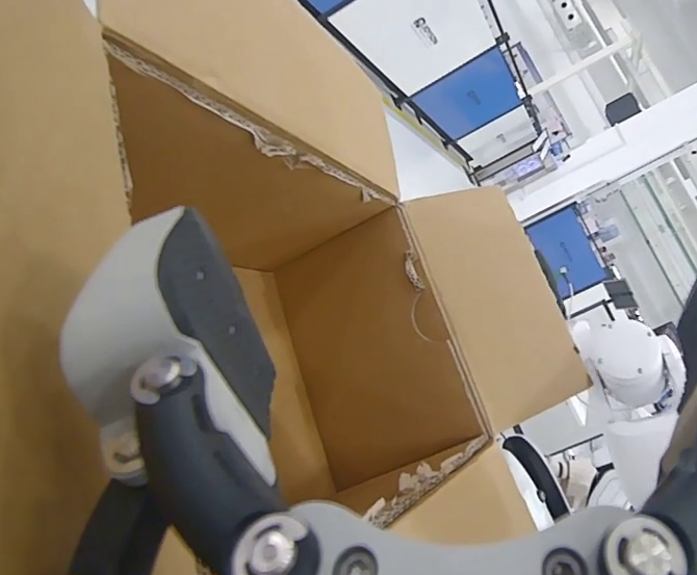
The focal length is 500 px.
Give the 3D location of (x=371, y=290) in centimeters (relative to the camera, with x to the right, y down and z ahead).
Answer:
(2.3, 0.3, 49.2)

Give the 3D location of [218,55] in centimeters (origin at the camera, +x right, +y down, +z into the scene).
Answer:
(-7.5, -13.3, 29.0)

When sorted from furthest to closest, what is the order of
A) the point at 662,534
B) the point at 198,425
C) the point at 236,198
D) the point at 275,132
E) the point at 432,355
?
1. the point at 432,355
2. the point at 236,198
3. the point at 275,132
4. the point at 198,425
5. the point at 662,534

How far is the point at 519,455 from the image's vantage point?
2046 millimetres

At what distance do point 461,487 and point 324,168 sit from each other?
24.6 centimetres

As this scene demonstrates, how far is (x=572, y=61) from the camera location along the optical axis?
19.389 feet

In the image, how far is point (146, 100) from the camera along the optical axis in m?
0.268

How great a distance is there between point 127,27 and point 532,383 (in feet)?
1.355

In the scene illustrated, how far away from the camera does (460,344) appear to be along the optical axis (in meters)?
0.451

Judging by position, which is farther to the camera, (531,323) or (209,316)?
(531,323)

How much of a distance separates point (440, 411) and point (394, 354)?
0.067 meters

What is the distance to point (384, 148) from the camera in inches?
18.98

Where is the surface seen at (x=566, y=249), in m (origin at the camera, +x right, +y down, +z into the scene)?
(2.590, -0.433, 5.605)

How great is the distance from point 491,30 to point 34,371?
13.110 feet

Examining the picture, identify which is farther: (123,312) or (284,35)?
(284,35)

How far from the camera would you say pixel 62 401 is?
12.5 cm

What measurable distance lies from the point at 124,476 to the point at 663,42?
7.272 metres

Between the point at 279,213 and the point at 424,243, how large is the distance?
0.458 feet

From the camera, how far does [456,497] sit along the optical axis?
319mm

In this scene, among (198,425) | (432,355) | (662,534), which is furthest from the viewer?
(432,355)

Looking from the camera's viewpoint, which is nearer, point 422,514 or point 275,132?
point 422,514

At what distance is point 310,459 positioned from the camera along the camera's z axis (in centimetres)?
49.9

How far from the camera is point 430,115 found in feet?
14.334
